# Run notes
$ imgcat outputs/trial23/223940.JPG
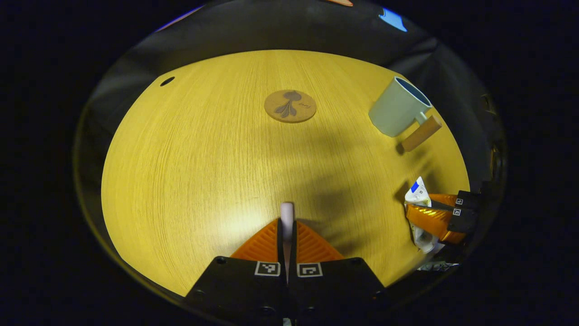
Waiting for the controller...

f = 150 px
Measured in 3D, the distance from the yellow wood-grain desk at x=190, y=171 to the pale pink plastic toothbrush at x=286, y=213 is 0.128 m.
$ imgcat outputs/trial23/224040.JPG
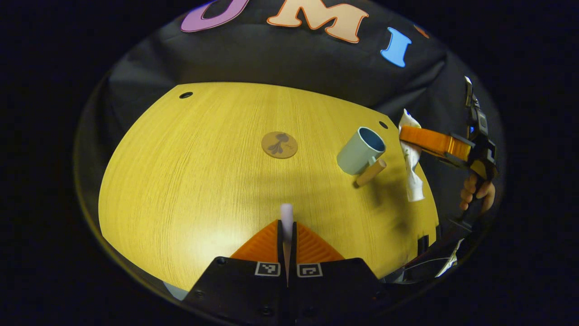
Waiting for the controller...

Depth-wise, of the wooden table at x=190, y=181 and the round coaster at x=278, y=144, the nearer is the wooden table.
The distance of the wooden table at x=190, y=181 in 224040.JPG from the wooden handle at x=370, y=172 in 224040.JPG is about 0.296 m.
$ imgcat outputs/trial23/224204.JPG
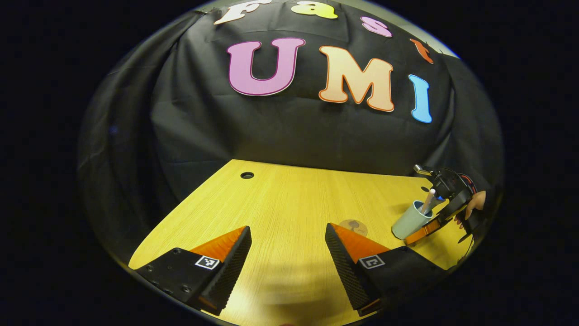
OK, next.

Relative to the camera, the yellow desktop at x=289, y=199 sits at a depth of 0.440 m.
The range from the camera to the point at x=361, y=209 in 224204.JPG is 0.407 m.
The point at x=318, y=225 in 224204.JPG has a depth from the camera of 0.341 m.
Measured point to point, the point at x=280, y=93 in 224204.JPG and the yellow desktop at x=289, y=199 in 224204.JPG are 0.429 m apart.
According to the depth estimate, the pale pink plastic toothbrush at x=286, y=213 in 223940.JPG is 0.135 m from the camera.
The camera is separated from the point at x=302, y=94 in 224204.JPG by 0.481 m.
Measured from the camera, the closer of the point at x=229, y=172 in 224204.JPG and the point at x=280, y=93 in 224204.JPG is the point at x=280, y=93 in 224204.JPG.
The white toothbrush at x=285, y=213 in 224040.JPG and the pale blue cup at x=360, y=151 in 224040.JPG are 0.176 m apart.
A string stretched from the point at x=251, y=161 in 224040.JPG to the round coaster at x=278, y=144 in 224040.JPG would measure 0.069 m.
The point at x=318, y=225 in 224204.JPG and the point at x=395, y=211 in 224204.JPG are 0.296 m apart.
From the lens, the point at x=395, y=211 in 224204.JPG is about 0.380 m away.
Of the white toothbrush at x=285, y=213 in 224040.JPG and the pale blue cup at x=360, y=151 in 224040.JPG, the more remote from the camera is the pale blue cup.
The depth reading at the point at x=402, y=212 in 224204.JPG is 0.371 m.
